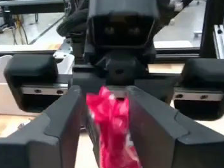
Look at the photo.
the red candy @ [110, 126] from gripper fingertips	1.7cm
